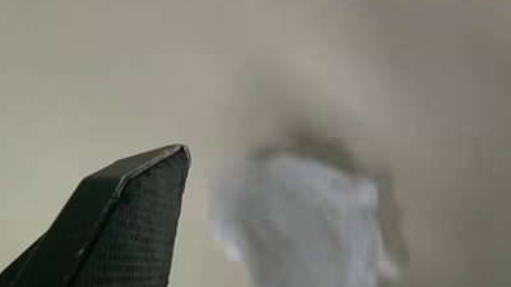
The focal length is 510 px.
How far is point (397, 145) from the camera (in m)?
0.16
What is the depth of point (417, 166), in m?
0.15
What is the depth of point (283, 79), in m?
0.17
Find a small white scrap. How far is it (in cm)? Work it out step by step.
Location: (294, 233)
Edges: (247, 273), (376, 189)
Apparent size = sqrt((376 - 247)^2 + (273 - 189)^2) = 154 px
Actual size ≈ 4.4 cm
Depth = focal length * actual size / apparent size = 510 * 4.4 / 154 = 14.6 cm
